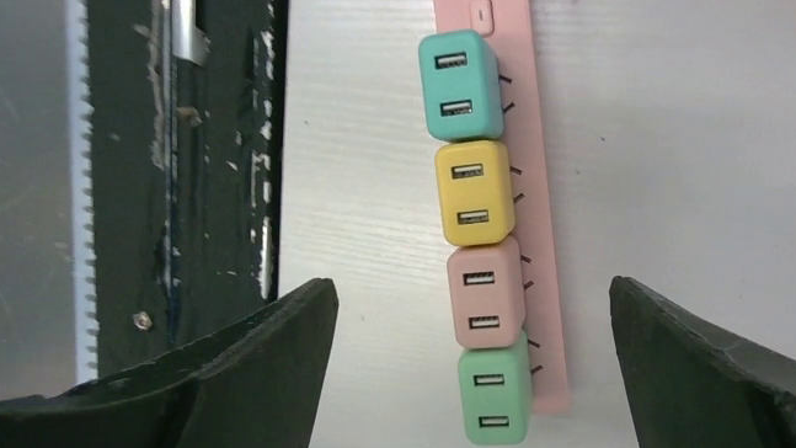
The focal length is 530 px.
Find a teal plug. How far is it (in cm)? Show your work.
Position in the image: (458, 58)
Edges: (455, 32), (466, 140)
Apparent size = sqrt((466 - 455)^2 + (140 - 32)^2) = 109 px
True size: about 4.0 cm
Distance = focal length * true size / apparent size = 530 * 4.0 / 109 = 19.4 cm
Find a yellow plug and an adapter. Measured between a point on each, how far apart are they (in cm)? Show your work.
Yellow plug: pixel (473, 166), depth: about 20.5 cm
Adapter: pixel (484, 267), depth: about 20.9 cm
Offset across the image: about 3.9 cm
Depth offset = 20.9 - 20.5 = 0.4 cm
Straight-line distance = sqrt(offset across the image^2 + depth offset^2) = sqrt(3.9^2 + 0.4^2) = 3.9 cm
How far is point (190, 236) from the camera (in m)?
0.308
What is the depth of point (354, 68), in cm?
28.3
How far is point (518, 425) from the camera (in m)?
0.216
